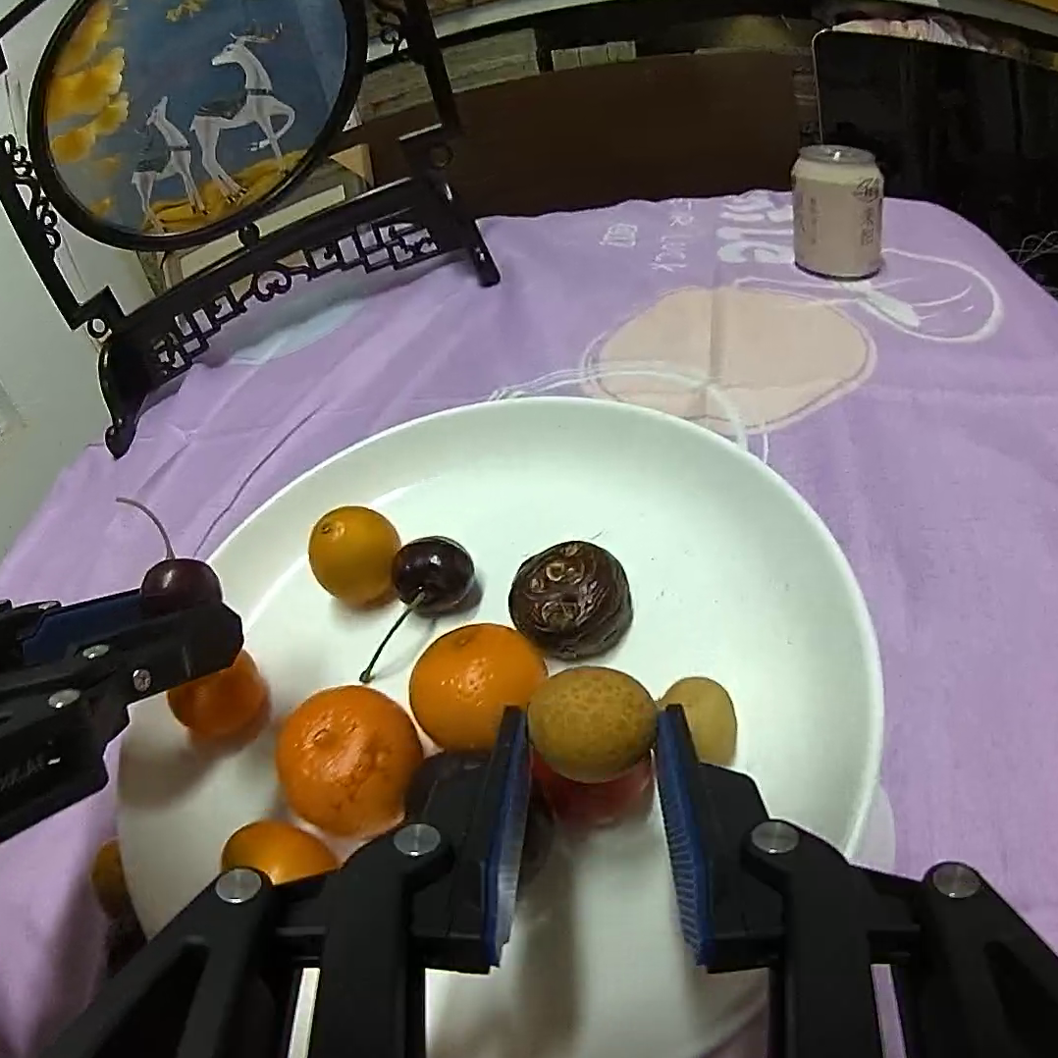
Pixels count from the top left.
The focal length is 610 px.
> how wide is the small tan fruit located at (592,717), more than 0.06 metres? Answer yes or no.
no
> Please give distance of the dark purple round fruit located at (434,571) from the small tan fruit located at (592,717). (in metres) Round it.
0.11 metres
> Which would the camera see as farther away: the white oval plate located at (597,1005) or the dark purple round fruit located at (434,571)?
the dark purple round fruit
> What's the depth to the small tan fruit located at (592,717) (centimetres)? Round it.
11 centimetres
